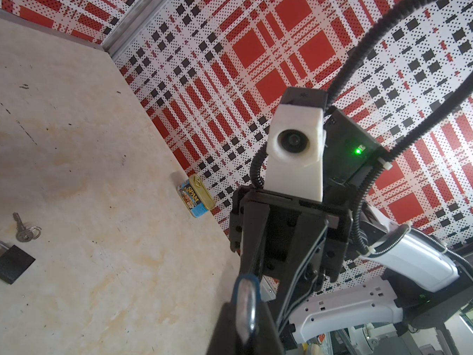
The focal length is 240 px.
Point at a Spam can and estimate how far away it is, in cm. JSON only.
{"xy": [195, 195], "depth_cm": 61.5}
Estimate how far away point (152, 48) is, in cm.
70.6
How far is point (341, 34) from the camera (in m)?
0.598
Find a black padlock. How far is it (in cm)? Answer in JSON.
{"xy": [15, 261], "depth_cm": 27.1}
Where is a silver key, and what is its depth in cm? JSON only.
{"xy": [26, 233], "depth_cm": 30.2}
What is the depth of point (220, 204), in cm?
78.4
